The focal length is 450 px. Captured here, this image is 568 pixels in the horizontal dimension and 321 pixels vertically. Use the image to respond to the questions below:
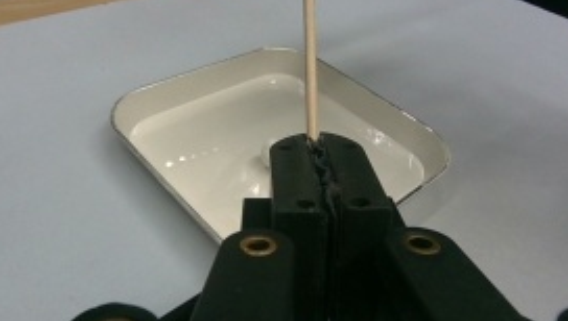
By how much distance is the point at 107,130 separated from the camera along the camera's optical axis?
0.262 metres

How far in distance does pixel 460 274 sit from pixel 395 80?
29.6cm

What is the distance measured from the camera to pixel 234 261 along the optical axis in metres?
0.069

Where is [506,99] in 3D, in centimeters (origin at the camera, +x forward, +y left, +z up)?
(34.8, -16.9, 4.7)

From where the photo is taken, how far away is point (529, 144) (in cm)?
30.7

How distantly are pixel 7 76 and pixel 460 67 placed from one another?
33.6 centimetres

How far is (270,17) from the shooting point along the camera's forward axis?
1.312ft

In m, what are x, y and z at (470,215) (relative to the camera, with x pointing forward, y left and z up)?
(0.250, -0.102, -0.030)

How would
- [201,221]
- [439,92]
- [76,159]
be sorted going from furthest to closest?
[439,92]
[76,159]
[201,221]

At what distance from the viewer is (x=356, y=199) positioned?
8.0cm

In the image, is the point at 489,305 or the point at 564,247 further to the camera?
the point at 564,247

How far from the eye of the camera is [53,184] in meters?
0.226

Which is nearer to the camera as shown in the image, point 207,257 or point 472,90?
point 207,257

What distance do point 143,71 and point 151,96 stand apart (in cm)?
5.4

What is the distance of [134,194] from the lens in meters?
0.228

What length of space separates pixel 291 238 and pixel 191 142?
0.191 meters

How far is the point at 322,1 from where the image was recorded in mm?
440

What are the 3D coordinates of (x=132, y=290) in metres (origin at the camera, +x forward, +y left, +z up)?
(0.188, 0.064, -0.055)

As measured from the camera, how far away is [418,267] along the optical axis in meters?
0.069

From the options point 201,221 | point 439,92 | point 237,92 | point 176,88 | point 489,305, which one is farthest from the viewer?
point 439,92

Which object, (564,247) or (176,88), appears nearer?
(564,247)

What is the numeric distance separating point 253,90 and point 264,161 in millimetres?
72

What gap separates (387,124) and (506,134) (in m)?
0.091
